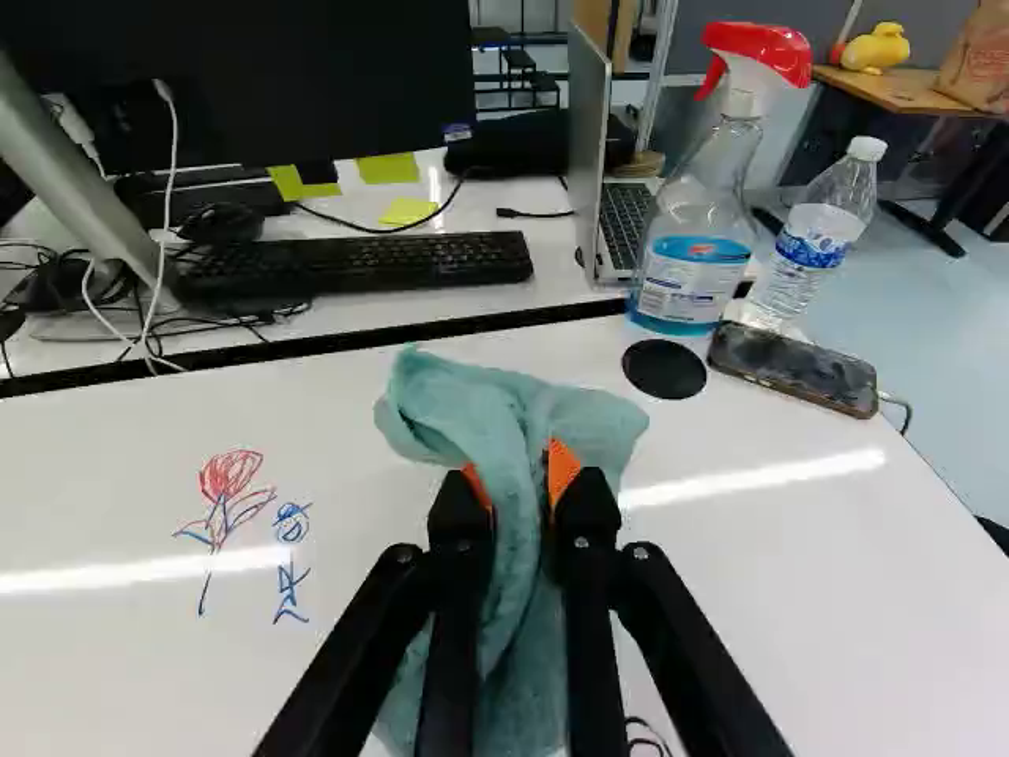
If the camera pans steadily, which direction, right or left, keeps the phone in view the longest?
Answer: Right
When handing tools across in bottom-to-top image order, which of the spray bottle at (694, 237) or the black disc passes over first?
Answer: The black disc
